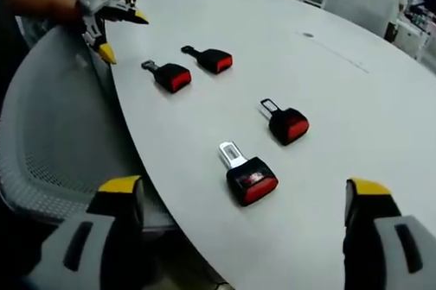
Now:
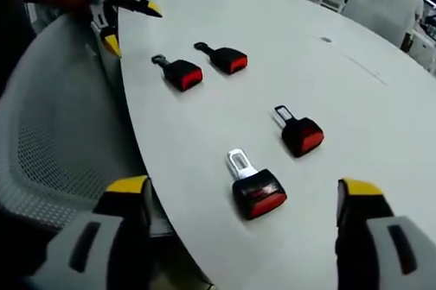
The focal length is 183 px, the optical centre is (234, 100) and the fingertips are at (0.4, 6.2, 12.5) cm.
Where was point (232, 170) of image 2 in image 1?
[224, 161]
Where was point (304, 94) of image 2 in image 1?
[289, 88]
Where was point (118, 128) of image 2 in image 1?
[114, 131]
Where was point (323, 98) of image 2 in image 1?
[307, 90]
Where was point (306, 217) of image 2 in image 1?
[299, 201]
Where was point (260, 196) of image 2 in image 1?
[253, 182]
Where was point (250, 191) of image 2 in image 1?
[243, 178]
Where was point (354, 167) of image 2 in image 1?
[341, 153]
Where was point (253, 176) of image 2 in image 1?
[245, 164]
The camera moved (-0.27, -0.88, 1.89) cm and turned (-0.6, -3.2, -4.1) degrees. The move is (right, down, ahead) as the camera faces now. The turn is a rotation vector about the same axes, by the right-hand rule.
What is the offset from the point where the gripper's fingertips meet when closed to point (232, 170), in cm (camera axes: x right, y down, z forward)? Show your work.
Match in image 1: (224, 161)
Lens distortion: small
Corrected for the turn = (224, 161) rotated by (0.6, 3.2, 4.1) degrees = (230, 158)
Shift in y = 158 - 170 = -12 px
Pixels from centre = 158 - 100 = 58 px
Depth = (focal length × move down - pixels from centre × move ahead) / shift = (183 × (-0.88) - 58 × 1.89) / (-12) = (-161.04 - 109.62) / (-12) = -270.66 / (-12) = 22.6 cm
Right of the camera ≈ -0.3 cm
Down from the camera ≈ 9.1 cm
Offset = (right, down, depth) - fingertips = (-0.3, 9.1, 22.6) - (0.4, 6.2, 12.5) = (-0.7, 2.9, 10.1) cm
Between the fingers? no
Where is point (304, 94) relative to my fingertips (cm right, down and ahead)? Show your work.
Match in image 1: (289, 88)
Lens distortion: small
Corrected for the turn = (289, 88) rotated by (0.6, 3.2, 4.1) degrees = (301, 90)
Shift in y = 90 - 94 = -4 px, too small to triangulate
Estimated depth ≈ 33.2 cm
Right of the camera ≈ 13.5 cm
Down from the camera ≈ -1.2 cm
Offset = (right, down, depth) - fingertips = (13.5, -1.2, 33.2) - (0.4, 6.2, 12.5) = (13.1, -7.4, 20.7) cm
Between the fingers? no
